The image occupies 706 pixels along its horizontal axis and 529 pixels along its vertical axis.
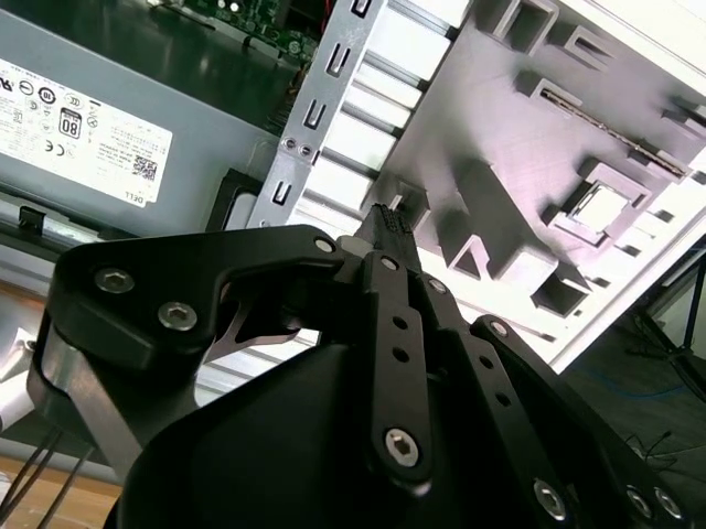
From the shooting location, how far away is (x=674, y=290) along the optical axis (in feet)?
4.250

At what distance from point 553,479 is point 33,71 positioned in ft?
0.742

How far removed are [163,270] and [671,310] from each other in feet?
5.259

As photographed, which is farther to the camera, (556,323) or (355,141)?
(556,323)

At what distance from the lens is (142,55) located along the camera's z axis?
0.196 metres

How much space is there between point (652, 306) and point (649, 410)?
72.0 cm

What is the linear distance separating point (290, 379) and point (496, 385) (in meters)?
0.042

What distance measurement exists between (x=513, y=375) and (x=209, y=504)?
0.269 ft

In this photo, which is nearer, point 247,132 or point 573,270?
point 247,132

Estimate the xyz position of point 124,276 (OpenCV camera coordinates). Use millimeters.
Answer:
(-41, 3, 78)

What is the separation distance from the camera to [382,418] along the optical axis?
67 millimetres

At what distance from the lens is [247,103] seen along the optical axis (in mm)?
209

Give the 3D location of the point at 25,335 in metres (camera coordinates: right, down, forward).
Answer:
(-0.326, 0.074, 0.431)

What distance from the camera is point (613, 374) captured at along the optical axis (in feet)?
5.493

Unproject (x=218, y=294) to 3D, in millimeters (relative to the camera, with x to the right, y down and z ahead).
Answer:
(-26, 6, 85)

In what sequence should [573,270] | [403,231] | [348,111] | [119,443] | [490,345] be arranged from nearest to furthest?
[119,443], [490,345], [403,231], [348,111], [573,270]

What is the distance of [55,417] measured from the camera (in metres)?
0.084

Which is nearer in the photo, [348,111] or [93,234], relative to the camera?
[93,234]

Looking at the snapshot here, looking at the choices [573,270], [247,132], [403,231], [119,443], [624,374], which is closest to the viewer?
[119,443]

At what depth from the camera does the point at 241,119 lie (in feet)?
0.613

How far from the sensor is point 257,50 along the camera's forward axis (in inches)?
12.15

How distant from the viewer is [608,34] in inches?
11.81

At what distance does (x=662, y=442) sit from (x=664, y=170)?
2151 mm
